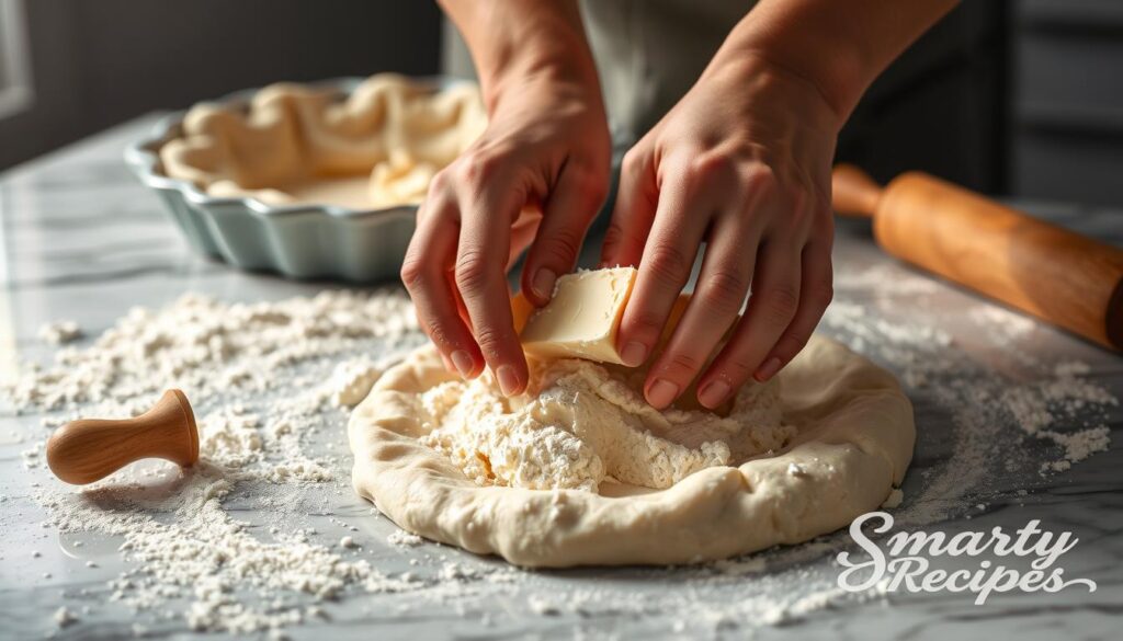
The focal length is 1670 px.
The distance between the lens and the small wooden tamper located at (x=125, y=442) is 76.9 centimetres.
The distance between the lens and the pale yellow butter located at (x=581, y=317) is 75.5 centimetres.
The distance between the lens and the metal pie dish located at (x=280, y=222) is 98.8 centimetres.
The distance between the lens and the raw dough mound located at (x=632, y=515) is 70.2 centimetres.
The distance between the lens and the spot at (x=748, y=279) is 73.4 centimetres.
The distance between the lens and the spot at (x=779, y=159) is 74.8 centimetres.
